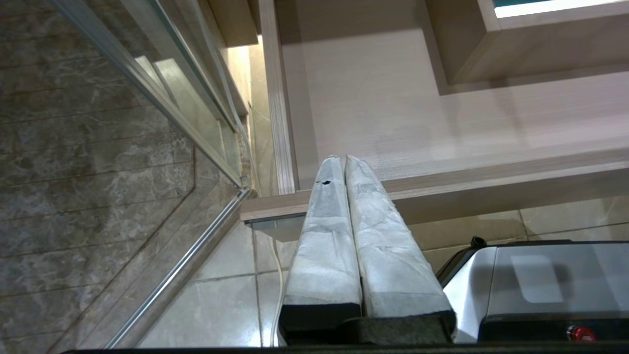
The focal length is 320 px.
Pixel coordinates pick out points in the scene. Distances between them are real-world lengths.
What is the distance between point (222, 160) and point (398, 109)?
0.990 ft

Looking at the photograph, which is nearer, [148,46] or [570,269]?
[148,46]

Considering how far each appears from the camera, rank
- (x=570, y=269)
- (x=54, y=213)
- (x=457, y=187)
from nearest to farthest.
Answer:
(x=457, y=187)
(x=570, y=269)
(x=54, y=213)

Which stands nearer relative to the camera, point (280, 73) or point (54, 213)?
point (280, 73)

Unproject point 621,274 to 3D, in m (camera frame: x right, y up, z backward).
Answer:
(0.421, -0.121, -0.424)

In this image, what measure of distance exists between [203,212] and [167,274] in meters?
0.135

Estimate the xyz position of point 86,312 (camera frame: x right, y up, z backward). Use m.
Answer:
(-0.427, -0.246, -0.616)

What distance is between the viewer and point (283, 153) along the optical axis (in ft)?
1.073

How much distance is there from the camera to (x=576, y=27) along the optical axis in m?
0.390

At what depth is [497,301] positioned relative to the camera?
41.9 cm

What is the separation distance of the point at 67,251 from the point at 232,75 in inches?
19.12

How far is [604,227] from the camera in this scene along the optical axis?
2.224 ft

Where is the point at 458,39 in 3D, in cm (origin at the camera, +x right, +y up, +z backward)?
(20.5, 19.8, -43.2)

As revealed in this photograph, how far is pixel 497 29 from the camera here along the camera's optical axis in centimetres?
37.3

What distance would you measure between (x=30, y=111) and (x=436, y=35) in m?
0.882

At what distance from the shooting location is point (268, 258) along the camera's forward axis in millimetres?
669

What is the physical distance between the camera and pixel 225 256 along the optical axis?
668mm

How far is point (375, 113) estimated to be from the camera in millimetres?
475

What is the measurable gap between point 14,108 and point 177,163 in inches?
16.20

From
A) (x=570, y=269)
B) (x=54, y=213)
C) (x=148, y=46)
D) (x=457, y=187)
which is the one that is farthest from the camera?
(x=54, y=213)

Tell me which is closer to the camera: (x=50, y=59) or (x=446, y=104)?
(x=446, y=104)

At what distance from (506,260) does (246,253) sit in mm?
469

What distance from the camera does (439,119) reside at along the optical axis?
0.472m
